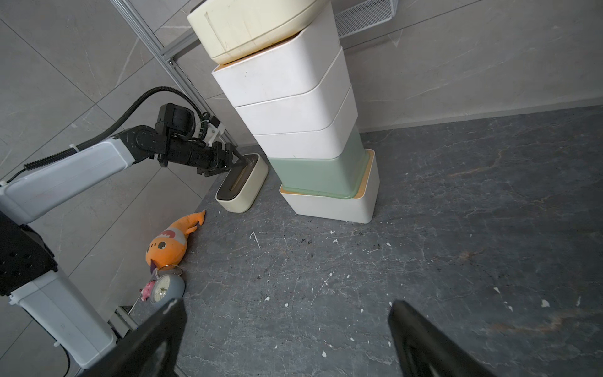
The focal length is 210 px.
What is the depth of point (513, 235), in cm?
35.1
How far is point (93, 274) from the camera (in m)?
0.645
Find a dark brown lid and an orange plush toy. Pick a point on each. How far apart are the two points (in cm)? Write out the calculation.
Dark brown lid: pixel (239, 184), depth ≈ 66.8 cm
Orange plush toy: pixel (172, 241), depth ≈ 65.0 cm
Difference across the image ≈ 25.8 cm
Depth difference = 66.8 - 65.0 = 1.8 cm
Total distance = √(difference across the image² + depth difference²) = √(25.8² + 1.8²) = 25.9 cm
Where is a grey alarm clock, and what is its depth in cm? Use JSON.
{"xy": [166, 288], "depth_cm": 57.2}
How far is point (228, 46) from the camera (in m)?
0.283
